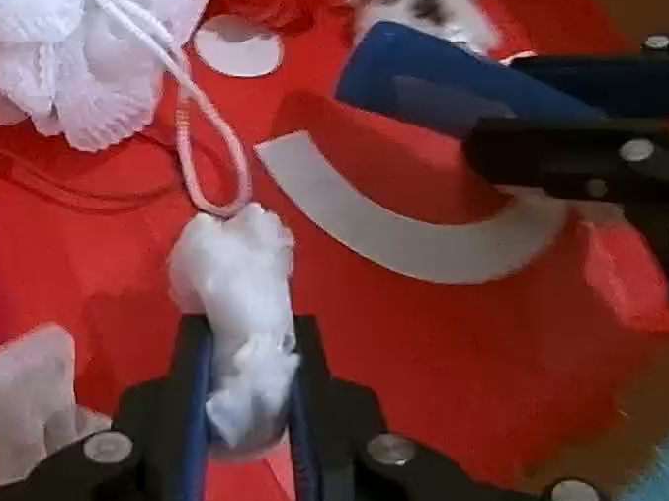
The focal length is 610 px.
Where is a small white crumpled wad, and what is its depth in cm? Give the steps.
Pixel: (241, 296)
Opposite edges: (221, 216), (274, 444)
Span in the image = sqrt((274 - 221)^2 + (444 - 216)^2) = 234 px
Real span ≈ 4.6 cm
Distance from the camera = focal length * real span / span in the image = 610 * 4.6 / 234 = 12.0 cm
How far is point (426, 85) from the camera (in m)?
0.16
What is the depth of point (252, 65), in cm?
21.6
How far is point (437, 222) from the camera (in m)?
0.20
